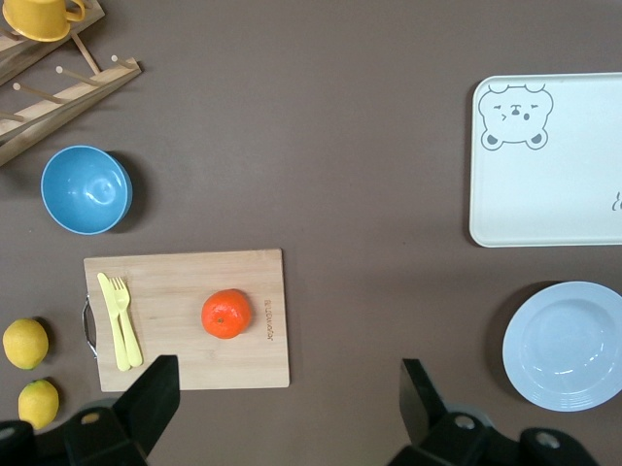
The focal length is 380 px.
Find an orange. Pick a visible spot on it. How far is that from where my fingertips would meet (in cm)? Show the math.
Where the fingertips would meet: pixel (290, 379), depth ~ 16.4 cm
Orange: pixel (226, 314), depth ~ 56.9 cm
Ahead = object depth - fingertip depth = 56.9 - 16.4 = 40.5 cm
Right of the fingertips ~ -12.1 cm
Down from the fingertips ~ 5.4 cm
Straight-line distance = sqrt(ahead**2 + right**2 + down**2) = sqrt(40.5**2 + (-12.1)**2 + 5.4**2) = 42.6 cm
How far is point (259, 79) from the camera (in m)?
0.59
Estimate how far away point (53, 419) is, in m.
0.67
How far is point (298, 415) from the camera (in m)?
0.66
